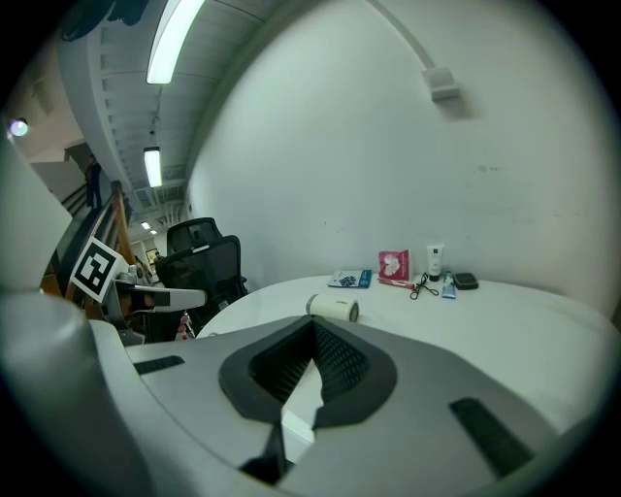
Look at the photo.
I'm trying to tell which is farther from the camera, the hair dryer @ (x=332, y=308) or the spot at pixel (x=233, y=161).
spot at pixel (x=233, y=161)
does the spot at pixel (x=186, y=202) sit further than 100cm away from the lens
yep
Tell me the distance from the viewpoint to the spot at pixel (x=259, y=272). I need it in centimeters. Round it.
111
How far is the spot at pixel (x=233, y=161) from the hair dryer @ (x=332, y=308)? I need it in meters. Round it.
1.18
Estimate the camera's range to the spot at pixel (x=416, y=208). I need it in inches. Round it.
15
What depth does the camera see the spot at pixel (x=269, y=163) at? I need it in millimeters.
710
